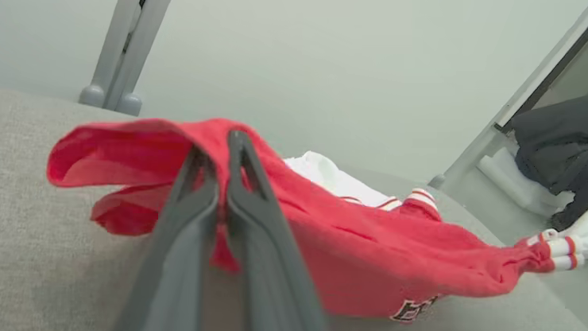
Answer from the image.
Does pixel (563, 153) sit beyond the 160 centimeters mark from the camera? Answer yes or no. Yes.
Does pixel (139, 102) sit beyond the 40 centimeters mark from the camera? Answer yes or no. Yes.
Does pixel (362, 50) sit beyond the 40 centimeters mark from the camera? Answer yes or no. Yes.
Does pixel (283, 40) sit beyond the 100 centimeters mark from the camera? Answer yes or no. No.
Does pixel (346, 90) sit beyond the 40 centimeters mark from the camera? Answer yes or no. Yes.
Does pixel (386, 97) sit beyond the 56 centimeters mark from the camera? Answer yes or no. Yes.
